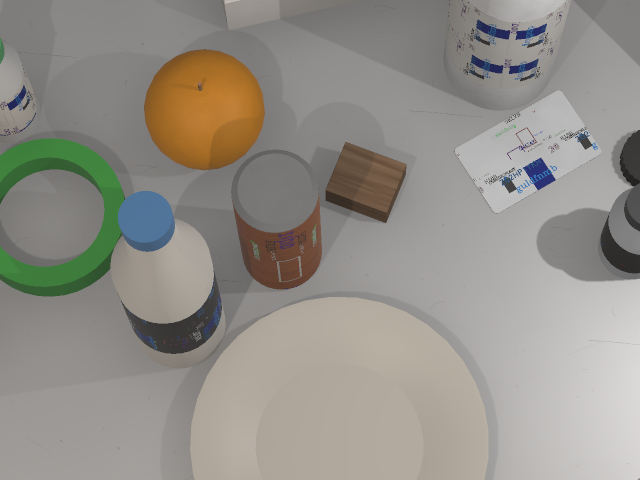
The bottle at 166,283 or the spot at pixel 460,206, farther from camera? Answer in a sentence. Answer: The spot at pixel 460,206 is farther.
I'd like the distance from the camera to the block at 365,182. A rough figure will do. Answer in a sentence. Answer: The block at 365,182 sits about 4 ft away.
Depth estimate for the card at 527,151, please. A rough figure will do. Answer in a sentence. Answer: That's 4 ft.
